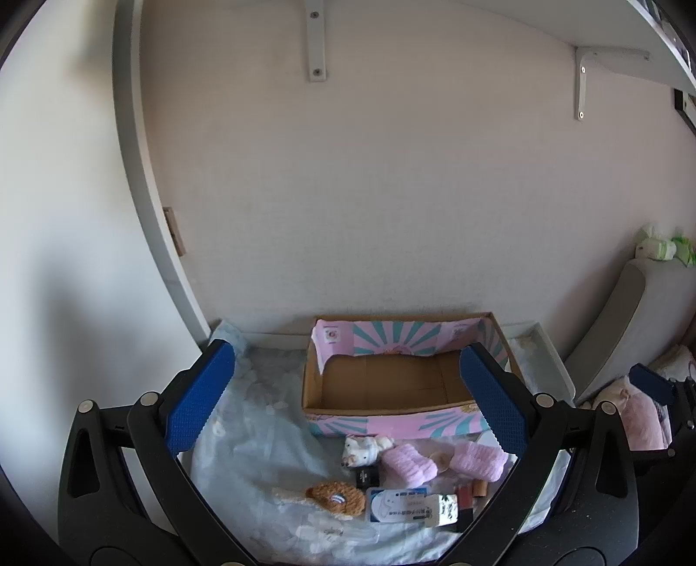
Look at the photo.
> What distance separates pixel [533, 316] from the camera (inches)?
19.7 in
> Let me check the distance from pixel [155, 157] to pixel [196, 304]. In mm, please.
250 mm
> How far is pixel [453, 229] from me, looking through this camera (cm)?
38.2 cm
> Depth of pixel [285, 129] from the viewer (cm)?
28.0 cm
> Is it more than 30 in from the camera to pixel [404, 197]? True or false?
false
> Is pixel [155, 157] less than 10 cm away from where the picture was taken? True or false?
false
